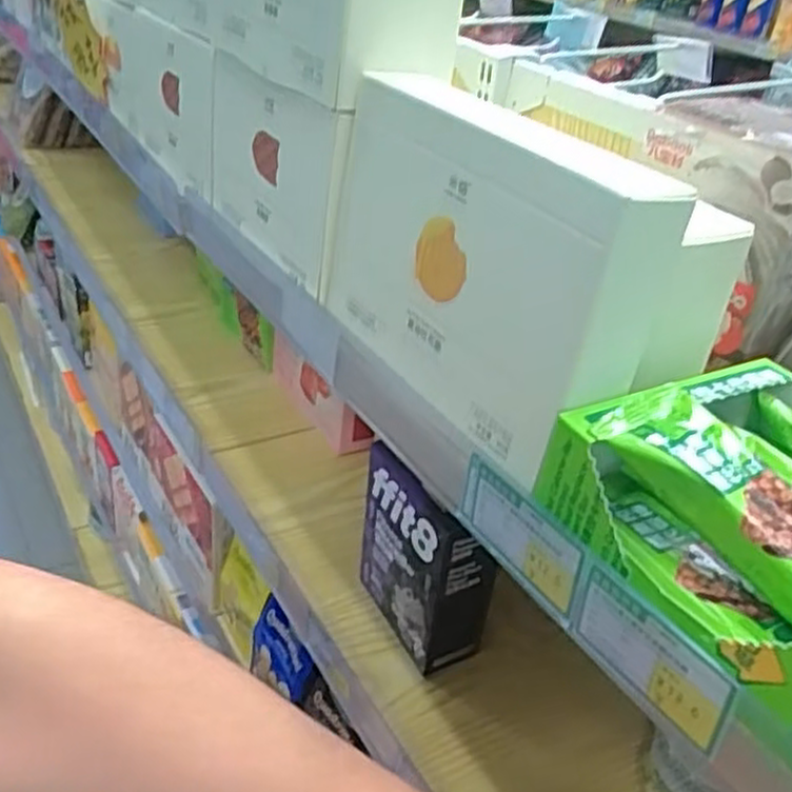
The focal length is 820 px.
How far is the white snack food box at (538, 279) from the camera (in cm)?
42.0
